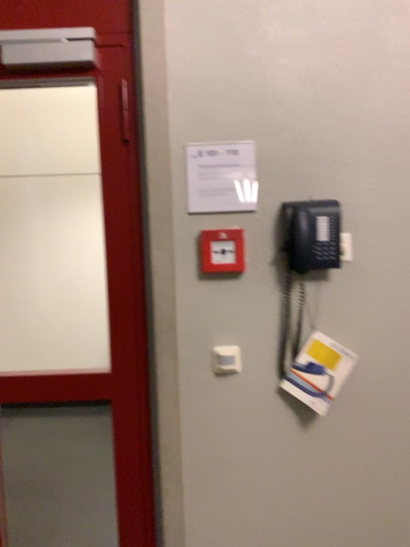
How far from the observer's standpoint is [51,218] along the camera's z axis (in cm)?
418

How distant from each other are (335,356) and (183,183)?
72 cm

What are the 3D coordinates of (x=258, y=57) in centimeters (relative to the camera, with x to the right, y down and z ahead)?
(17, -64, 141)

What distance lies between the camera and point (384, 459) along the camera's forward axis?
59.2 inches

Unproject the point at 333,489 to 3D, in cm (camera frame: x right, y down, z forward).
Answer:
(42, 73, 151)

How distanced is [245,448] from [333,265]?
2.16 feet

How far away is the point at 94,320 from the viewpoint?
169 inches

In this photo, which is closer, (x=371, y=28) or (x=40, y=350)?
(x=371, y=28)

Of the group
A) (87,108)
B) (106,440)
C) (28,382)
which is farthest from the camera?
(87,108)

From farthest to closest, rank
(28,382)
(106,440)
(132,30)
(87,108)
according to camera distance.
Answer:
1. (87,108)
2. (106,440)
3. (28,382)
4. (132,30)

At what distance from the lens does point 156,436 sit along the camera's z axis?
148 cm

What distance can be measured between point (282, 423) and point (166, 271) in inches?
24.3

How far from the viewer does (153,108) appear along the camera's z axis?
1.41 m

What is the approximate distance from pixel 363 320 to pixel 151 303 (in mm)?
676

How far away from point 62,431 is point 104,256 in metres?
2.66

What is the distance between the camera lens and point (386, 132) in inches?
56.2

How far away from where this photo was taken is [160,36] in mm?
1402

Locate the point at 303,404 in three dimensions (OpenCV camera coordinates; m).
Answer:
(0.32, 0.44, 1.48)

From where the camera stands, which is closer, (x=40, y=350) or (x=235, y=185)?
(x=235, y=185)

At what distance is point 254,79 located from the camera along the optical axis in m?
1.41

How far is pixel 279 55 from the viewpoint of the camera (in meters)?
1.41

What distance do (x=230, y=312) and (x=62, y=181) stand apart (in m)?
3.16

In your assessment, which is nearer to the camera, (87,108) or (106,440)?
(106,440)
